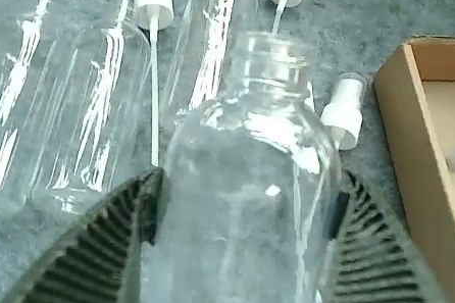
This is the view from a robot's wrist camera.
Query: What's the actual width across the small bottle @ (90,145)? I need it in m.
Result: 0.041 metres
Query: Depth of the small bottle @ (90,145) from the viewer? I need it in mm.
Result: 238 millimetres
